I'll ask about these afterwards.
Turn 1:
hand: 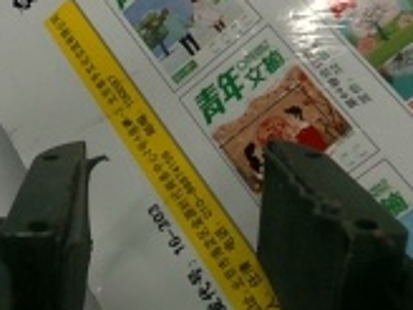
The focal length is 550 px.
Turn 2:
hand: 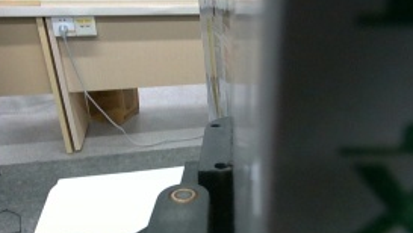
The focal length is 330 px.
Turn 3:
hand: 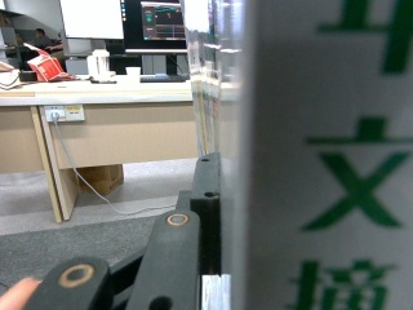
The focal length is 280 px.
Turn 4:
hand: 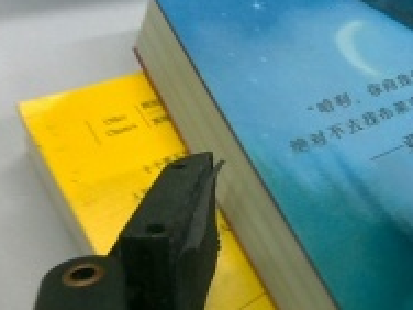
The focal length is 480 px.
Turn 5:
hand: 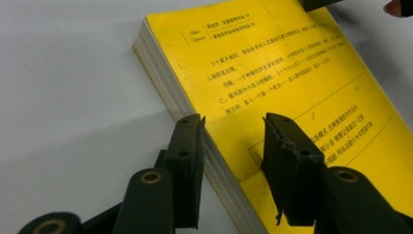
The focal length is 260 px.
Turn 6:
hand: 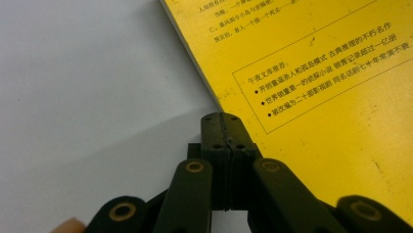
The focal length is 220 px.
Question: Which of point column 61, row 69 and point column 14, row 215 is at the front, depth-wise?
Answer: Point column 14, row 215 is closest.

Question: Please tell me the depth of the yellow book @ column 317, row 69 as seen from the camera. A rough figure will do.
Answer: 0.10 m from the camera.

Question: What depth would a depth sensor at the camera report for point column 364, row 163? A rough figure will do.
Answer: Somewhere near 0.10 m.

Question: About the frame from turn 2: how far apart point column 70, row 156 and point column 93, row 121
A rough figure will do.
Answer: Looks like 0.35 m.

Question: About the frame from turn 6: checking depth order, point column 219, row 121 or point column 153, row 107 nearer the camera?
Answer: point column 219, row 121

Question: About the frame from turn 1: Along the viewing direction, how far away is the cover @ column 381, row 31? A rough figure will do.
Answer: Depth: 0.13 m.

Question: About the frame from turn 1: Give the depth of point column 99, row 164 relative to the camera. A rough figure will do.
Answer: Estimated at 0.13 m.

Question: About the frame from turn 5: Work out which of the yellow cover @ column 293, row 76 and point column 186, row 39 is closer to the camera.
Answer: Point column 186, row 39 is closer.

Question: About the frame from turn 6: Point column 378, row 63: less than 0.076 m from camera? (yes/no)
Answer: no

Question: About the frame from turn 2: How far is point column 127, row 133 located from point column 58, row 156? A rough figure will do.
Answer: About 0.37 m apart.

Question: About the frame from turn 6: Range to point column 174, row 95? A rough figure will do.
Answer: Around 0.12 m.

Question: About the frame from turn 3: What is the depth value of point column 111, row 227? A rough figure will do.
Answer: 1.58 m from the camera.

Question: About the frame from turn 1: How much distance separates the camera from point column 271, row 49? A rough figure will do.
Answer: The depth is 0.13 m.

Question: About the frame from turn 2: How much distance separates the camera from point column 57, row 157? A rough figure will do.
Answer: That's 1.68 m.

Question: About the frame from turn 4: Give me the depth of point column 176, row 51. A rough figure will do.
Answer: Maybe 0.12 m.

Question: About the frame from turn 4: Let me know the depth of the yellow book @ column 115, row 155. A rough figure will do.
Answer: Estimated at 0.12 m.

